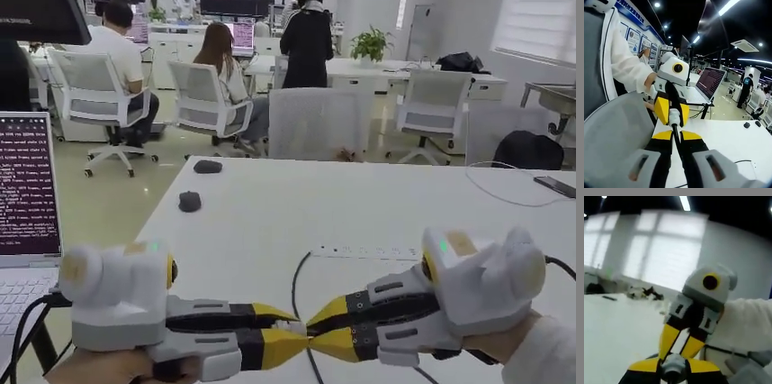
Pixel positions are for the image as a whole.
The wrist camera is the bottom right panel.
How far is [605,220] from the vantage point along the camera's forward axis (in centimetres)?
288.1

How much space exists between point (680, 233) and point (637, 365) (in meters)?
2.743

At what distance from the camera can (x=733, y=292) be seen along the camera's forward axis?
2.327 m

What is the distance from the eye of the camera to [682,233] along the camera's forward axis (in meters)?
2.518

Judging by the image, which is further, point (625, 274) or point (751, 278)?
point (625, 274)

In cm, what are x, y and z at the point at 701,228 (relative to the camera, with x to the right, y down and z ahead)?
(48.0, -127.7, 244.6)

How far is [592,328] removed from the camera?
0.573 metres

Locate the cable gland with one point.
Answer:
(674, 366)

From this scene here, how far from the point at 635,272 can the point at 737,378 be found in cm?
276.3

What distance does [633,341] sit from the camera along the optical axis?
610mm

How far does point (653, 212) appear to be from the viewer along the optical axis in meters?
2.630

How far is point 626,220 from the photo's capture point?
9.046 ft

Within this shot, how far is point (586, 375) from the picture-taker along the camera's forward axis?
0.266 m

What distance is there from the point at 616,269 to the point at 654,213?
159.8cm

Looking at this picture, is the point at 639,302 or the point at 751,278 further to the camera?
the point at 751,278

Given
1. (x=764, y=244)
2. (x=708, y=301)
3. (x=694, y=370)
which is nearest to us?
(x=694, y=370)

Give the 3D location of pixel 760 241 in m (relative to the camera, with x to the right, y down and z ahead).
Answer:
(1.714, -1.033, 2.178)

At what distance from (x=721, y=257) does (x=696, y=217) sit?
102.5 cm
